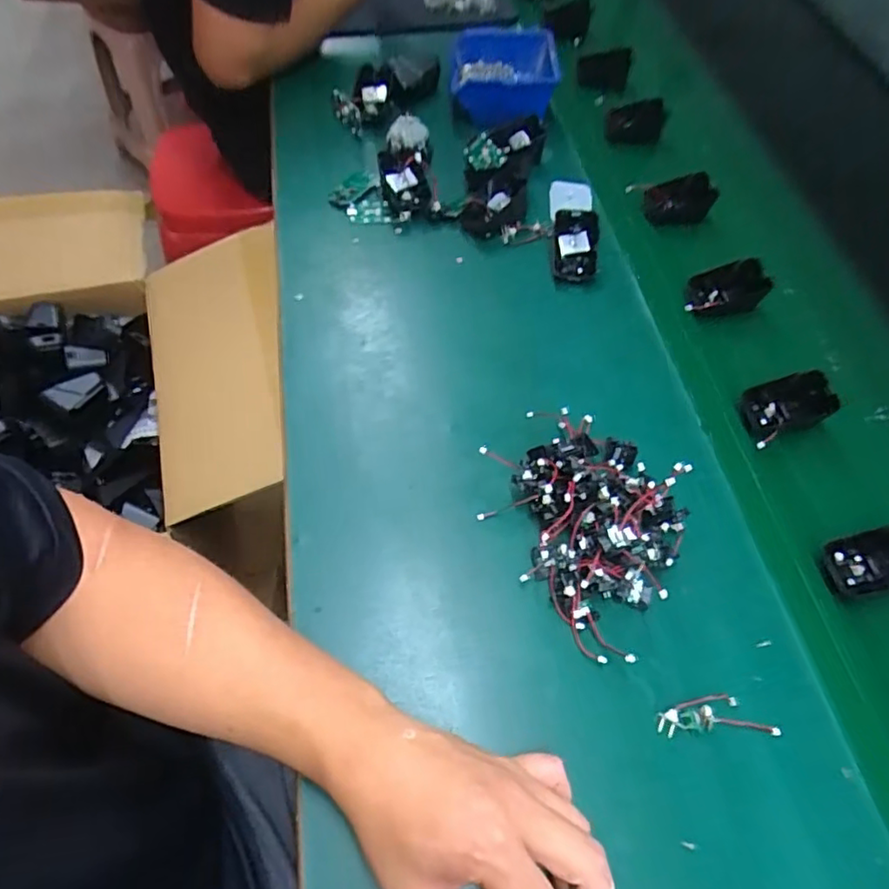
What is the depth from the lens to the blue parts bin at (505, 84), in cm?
73.2
